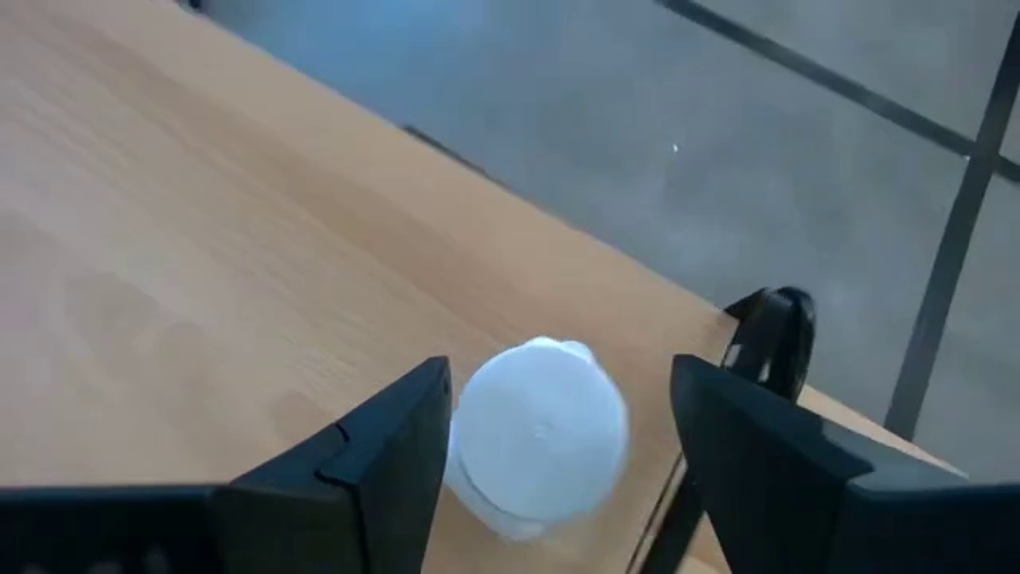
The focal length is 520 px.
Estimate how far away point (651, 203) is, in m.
1.374
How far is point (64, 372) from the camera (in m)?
0.187
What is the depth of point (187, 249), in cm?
20.4
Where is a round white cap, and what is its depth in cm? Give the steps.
Position in the image: (536, 434)
Opposite edges: (481, 367), (588, 512)
Size in the image = √((588 - 481)² + (512 - 367)²) = 180 px
Actual size ≈ 4.0 cm
Depth = focal length · actual size / size in the image = 520 · 4.0 / 180 = 11.6 cm
